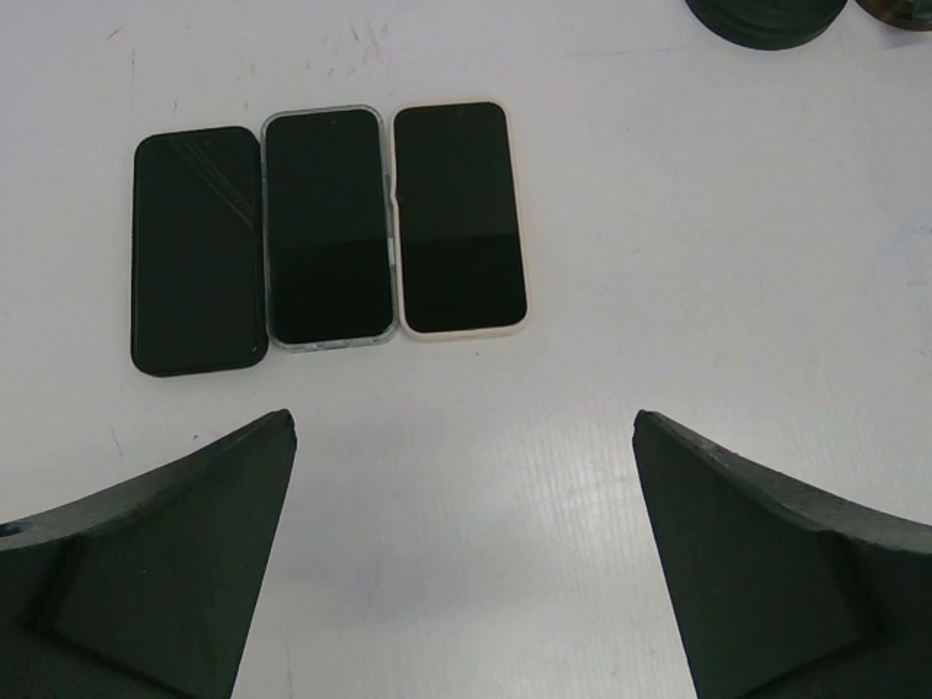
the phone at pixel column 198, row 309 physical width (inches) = 3
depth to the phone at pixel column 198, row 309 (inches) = 13
